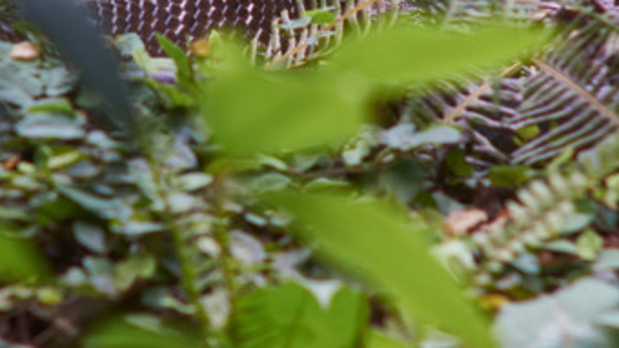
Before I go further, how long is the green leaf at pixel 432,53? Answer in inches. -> Approx. 3.0in
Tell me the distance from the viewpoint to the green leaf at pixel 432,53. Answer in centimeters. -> Approx. 45.1cm
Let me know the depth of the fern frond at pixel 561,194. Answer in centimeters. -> Approx. 60.7cm
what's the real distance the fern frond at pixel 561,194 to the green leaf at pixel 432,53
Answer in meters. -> Approx. 0.187m
